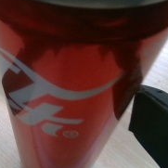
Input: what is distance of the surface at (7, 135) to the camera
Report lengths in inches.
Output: 6.5 in from the camera.
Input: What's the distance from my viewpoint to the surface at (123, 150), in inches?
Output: It's about 7.0 in away.
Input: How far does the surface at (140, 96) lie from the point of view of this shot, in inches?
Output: Approximately 3.7 in.
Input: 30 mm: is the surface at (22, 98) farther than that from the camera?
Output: yes
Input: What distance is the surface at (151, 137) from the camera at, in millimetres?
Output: It's about 89 mm away.
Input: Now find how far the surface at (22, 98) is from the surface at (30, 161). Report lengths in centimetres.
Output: approx 6.2 cm
